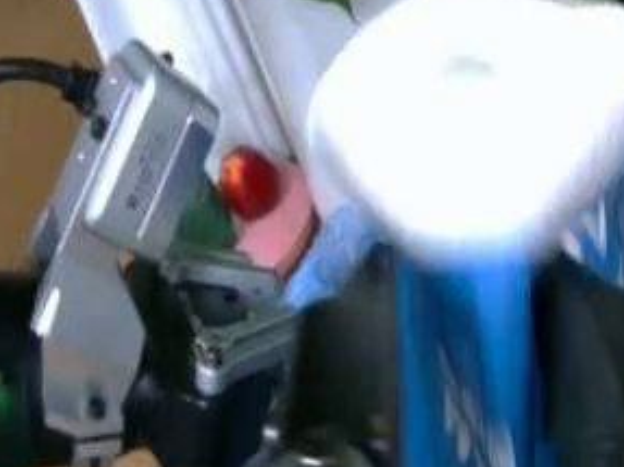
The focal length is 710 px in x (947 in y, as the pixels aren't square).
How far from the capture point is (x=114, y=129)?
0.750 feet

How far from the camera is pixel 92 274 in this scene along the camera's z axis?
227mm

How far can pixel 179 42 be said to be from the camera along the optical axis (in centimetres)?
89.7

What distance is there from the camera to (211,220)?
0.904 metres

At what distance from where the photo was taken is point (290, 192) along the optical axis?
3.146 feet

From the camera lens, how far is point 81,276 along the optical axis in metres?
0.224

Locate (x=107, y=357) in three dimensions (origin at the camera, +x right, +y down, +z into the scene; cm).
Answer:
(-6.4, 3.0, 22.9)

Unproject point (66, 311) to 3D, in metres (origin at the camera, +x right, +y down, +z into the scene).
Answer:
(-0.073, 0.018, 0.220)

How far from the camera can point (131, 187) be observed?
232mm

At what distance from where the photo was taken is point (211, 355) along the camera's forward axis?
0.239 metres

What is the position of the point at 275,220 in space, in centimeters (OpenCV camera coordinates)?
(-4.5, -1.1, 94.0)

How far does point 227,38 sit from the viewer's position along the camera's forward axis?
90.9 cm
